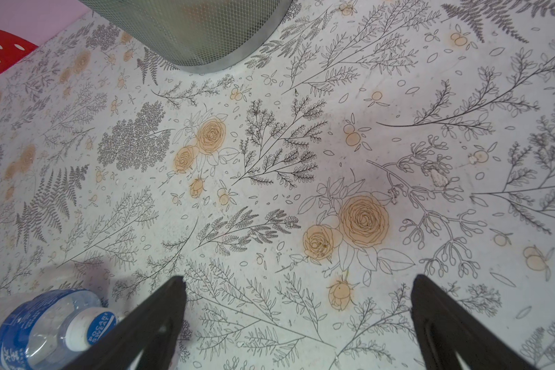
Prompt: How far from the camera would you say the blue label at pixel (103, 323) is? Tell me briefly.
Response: That's 21.3 centimetres.

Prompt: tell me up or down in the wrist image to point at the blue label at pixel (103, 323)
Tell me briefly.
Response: Shift down, then it points at the blue label at pixel (103, 323).

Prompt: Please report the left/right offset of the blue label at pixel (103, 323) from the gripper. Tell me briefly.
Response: Just about 18.0 centimetres left.

